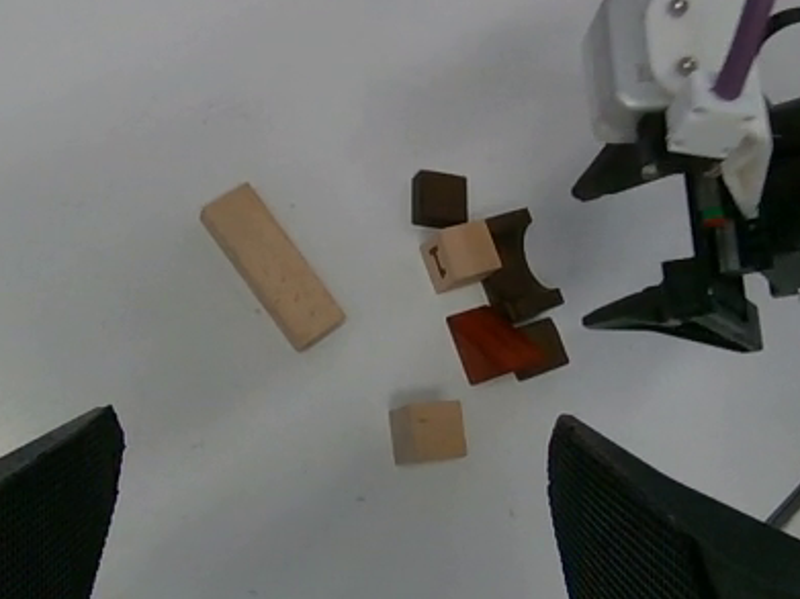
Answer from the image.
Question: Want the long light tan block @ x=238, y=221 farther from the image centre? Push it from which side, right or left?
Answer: right

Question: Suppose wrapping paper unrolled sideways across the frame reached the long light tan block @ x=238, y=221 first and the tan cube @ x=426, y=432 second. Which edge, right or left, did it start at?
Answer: left

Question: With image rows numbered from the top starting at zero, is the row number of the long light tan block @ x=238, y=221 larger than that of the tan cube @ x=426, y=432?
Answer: no

